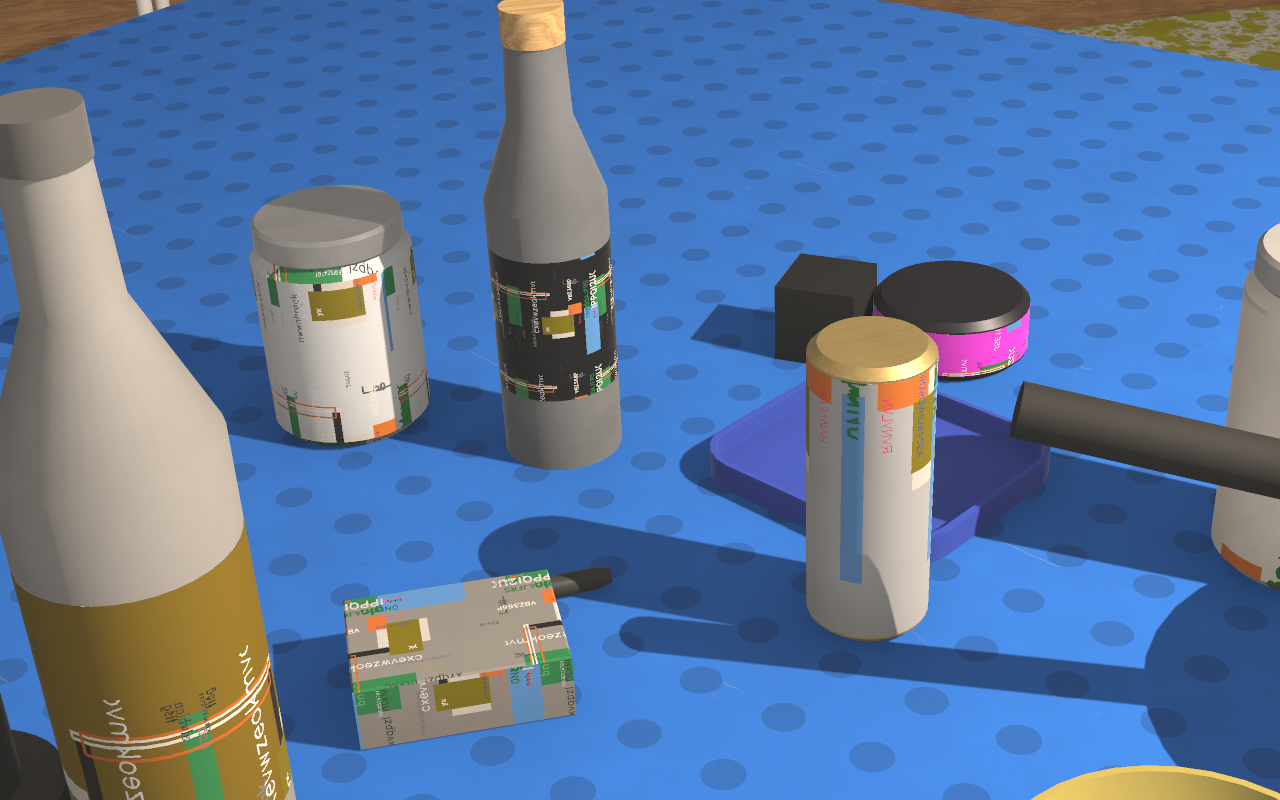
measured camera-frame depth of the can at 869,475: 723 mm
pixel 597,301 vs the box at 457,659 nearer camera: the box at 457,659
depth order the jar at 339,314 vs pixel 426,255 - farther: pixel 426,255
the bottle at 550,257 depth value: 844 mm
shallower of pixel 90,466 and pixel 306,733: pixel 90,466
